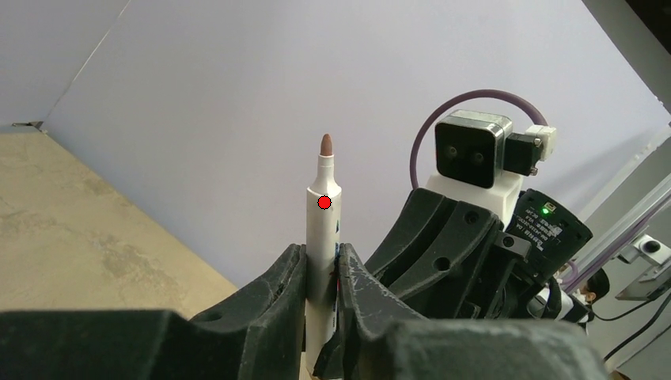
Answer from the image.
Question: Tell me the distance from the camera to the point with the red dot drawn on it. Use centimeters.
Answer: 11.8cm

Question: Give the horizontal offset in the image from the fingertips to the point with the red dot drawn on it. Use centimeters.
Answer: Right 0.2cm

